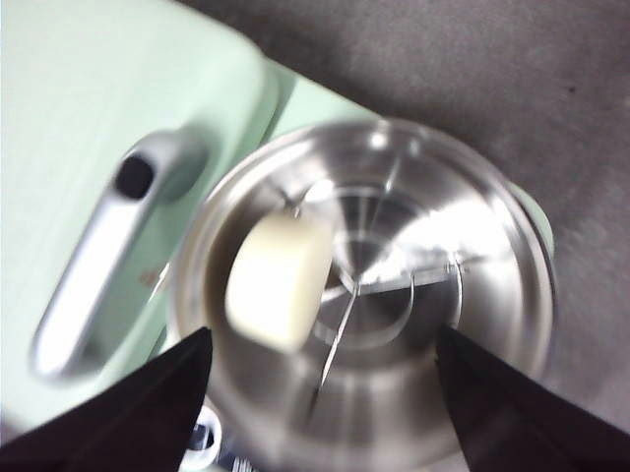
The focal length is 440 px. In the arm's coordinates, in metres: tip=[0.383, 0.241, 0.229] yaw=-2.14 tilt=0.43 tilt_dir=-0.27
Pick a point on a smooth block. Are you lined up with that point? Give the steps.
Smooth block: pixel (281, 267)
Going straight down, the gripper lands at: (353, 296)
Offset right in the picture ~ -0.026 m
Offset up in the picture ~ 0.018 m
Picture right, in the arm's axes = (cos(yaw), sin(yaw)) = (cos(-2.14), sin(-2.14)) = (-0.539, -0.842)
Picture up, in the arm's axes = (-sin(yaw), cos(yaw)) = (0.842, -0.539)
Move = offset right * picture right + offset up * picture up = -0.026 * (-0.539, -0.842) + 0.018 * (0.842, -0.539) = (0.029, 0.012) m
Goal = tip + move = (0.383, 0.241) + (0.029, 0.012) = (0.412, 0.253) m
Length of the move = sqrt(0.029**2 + 0.012**2) = 0.031 m
Lined up (within 0.02 m)? 0.031 >= 0.02, so no
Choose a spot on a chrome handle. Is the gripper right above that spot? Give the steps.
Chrome handle: pixel (164, 162)
Going straight down, the gripper lands at: (353, 296)
Offset right in the picture ~ -0.075 m
Offset up in the picture ~ 0.062 m
Picture right, in the arm's axes = (cos(yaw), sin(yaw)) = (cos(-2.14), sin(-2.14)) = (-0.539, -0.842)
Picture up, in the arm's axes = (-sin(yaw), cos(yaw)) = (0.842, -0.539)
Move = offset right * picture right + offset up * picture up = -0.075 * (-0.539, -0.842) + 0.062 * (0.842, -0.539) = (0.093, 0.030) m
Goal = tip + move = (0.383, 0.241) + (0.093, 0.030) = (0.476, 0.271) m
Length of the move = sqrt(0.093**2 + 0.030**2) = 0.098 m
Lined up (within 0.02 m)? 0.098 >= 0.02, so no
